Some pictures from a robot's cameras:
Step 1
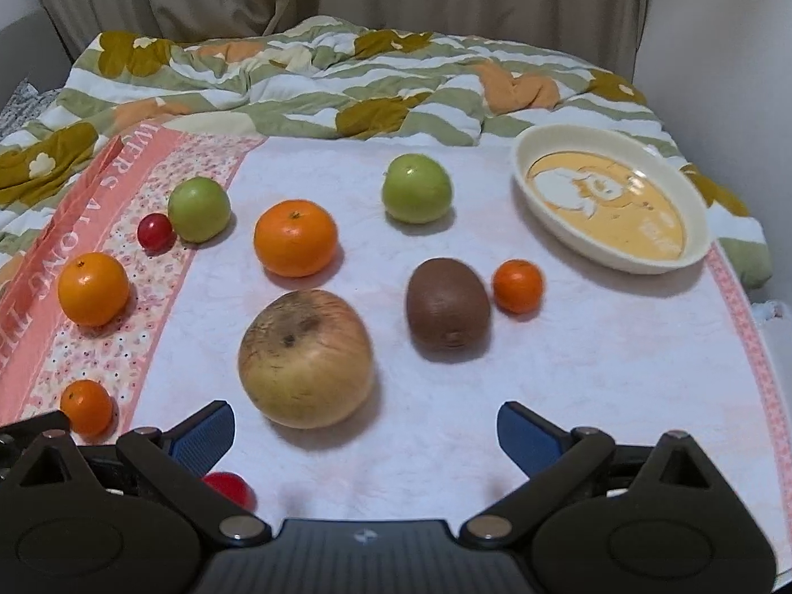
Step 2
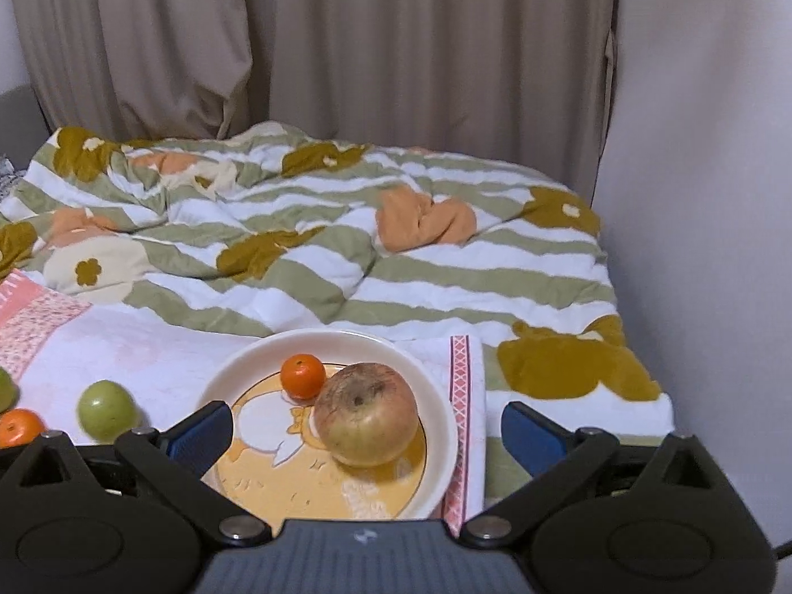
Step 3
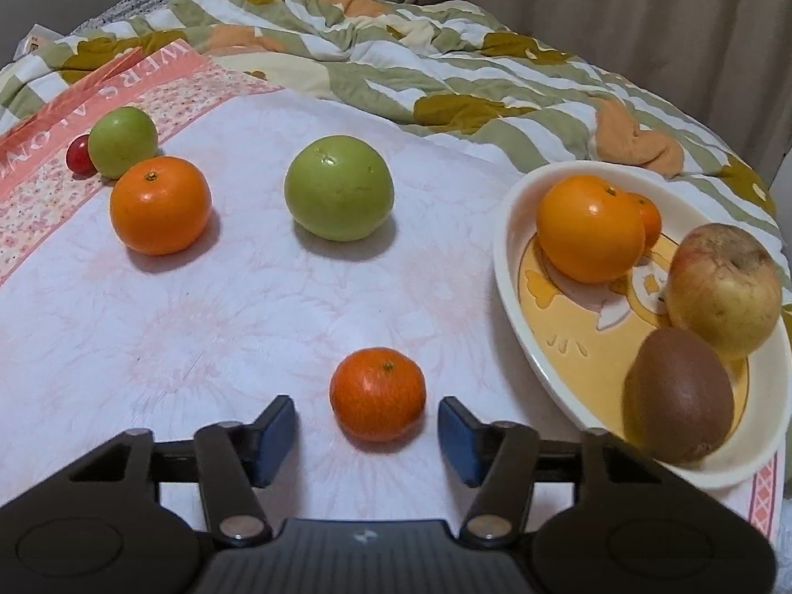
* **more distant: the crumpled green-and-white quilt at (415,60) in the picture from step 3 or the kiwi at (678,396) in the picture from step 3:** The crumpled green-and-white quilt.
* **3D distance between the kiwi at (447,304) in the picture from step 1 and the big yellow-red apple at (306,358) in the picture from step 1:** 8.9 cm.
